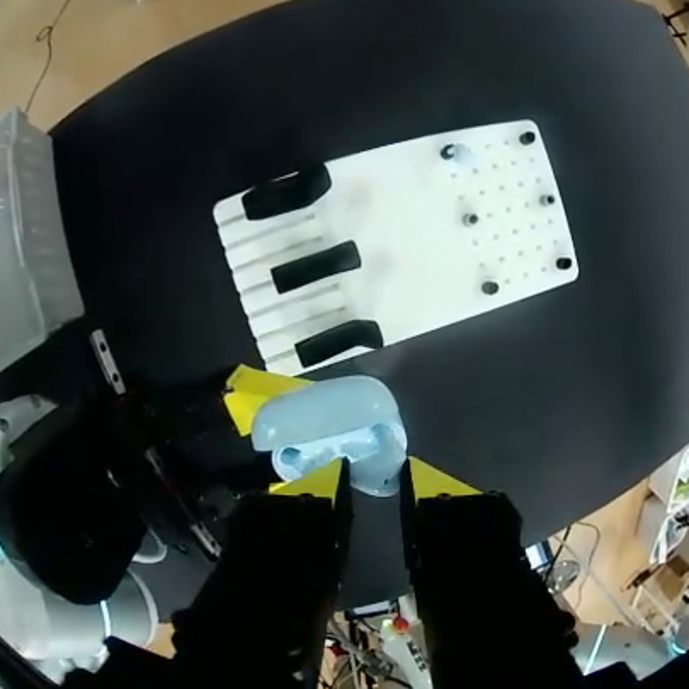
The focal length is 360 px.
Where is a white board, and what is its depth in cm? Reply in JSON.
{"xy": [402, 199], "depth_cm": 27.6}
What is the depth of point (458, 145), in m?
0.27
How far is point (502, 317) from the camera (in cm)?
31.4
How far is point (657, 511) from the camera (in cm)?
121.9
